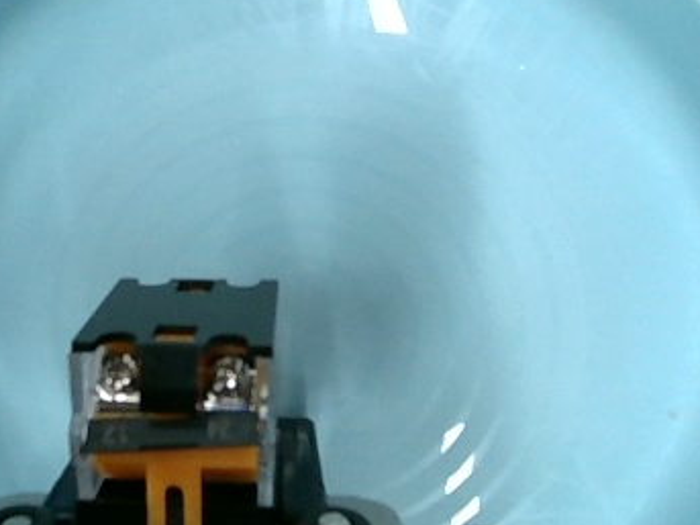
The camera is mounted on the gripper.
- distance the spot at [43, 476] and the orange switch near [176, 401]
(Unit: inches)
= 2.6
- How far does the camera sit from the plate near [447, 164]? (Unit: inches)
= 6.1
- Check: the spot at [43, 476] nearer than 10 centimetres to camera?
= No
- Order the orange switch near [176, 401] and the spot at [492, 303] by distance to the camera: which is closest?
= orange switch near [176, 401]
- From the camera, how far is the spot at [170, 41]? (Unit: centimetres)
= 14.6
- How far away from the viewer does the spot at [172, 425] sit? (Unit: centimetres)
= 11.6
